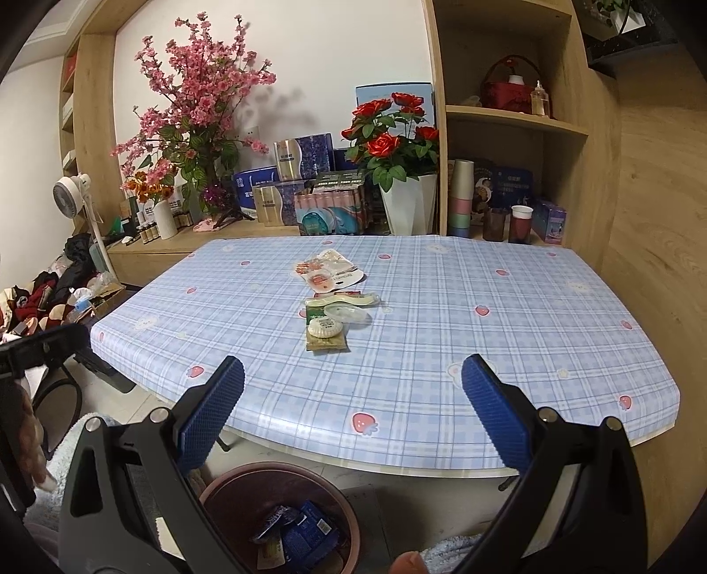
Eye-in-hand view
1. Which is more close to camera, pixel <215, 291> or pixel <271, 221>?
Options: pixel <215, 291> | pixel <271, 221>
pixel <215, 291>
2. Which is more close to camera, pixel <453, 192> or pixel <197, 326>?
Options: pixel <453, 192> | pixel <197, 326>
pixel <197, 326>
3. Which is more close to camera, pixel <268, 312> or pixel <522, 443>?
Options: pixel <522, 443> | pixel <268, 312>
pixel <522, 443>
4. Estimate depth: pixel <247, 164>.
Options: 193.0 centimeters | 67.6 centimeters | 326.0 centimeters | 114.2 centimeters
114.2 centimeters
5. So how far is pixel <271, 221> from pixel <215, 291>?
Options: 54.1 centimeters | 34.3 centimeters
54.1 centimeters
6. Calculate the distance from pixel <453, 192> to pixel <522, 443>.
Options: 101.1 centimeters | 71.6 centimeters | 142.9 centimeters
71.6 centimeters
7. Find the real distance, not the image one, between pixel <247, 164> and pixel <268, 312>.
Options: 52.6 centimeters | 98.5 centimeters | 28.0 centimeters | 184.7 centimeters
98.5 centimeters
